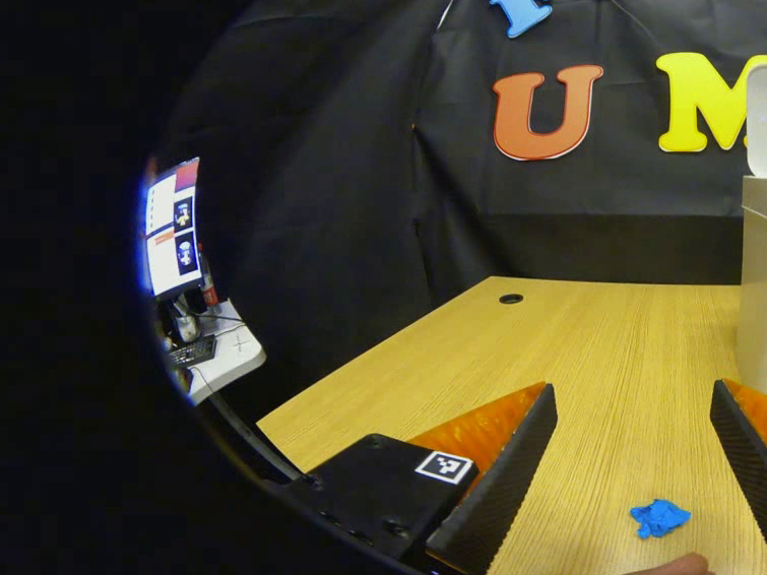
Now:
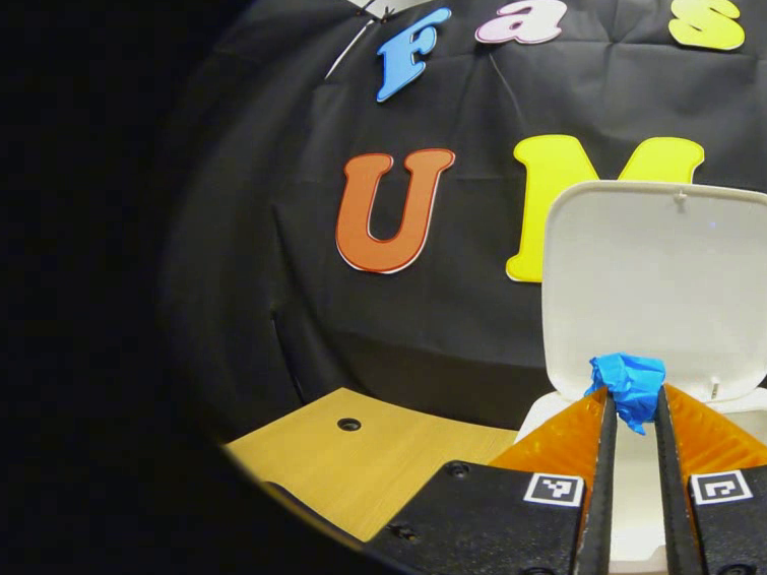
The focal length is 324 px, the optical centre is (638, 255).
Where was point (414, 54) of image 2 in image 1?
[535, 0]
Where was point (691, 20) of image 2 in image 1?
out of view
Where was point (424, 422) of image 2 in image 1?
[579, 288]
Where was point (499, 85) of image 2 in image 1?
[628, 19]
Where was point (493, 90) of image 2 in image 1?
[624, 23]
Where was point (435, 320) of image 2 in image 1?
[602, 188]
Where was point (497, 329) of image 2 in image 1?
[655, 189]
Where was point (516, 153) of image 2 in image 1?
[658, 64]
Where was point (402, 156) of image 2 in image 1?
[553, 73]
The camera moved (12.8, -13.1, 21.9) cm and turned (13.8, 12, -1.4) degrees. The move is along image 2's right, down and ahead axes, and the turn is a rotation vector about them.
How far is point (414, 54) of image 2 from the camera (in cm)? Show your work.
In image 1: (535, 0)
Lens distortion: too large to triangulate
Depth ≈ 51.2 cm
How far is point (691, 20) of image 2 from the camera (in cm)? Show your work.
In image 1: out of view, so can't triangulate
Depth ≈ 60.9 cm
